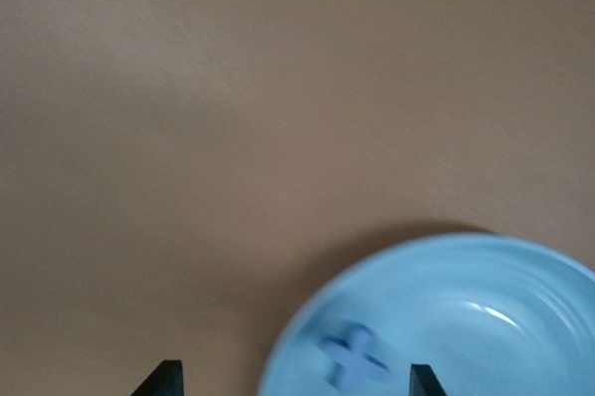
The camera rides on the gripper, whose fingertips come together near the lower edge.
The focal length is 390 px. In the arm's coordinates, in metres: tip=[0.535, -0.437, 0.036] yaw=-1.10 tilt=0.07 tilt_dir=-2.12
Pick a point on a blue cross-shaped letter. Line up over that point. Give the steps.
Blue cross-shaped letter: at (353, 356)
Going straight down, the gripper lands at: (299, 345)
Gap right in the picture ≈ 0.028 m
Gap up in the picture ≈ -0.007 m
Picture right, in the arm's axes = (cos(yaw), sin(yaw)) = (cos(-1.10), sin(-1.10)) = (0.454, -0.891)
Picture up, in the arm's axes = (-sin(yaw), cos(yaw)) = (0.891, 0.454)
Move = gap right × picture right + gap up × picture up = 0.028 × (0.454, -0.891) + (-0.007) × (0.891, 0.454) = (0.006, -0.028) m
Target = tip + move = (0.535, -0.437) + (0.006, -0.028) = (0.541, -0.465) m
Distance to move = √(0.006² + (-0.028)²) = 0.029 m
Already lined up (within 0.02 m)? 0.029 ≥ 0.02, so no
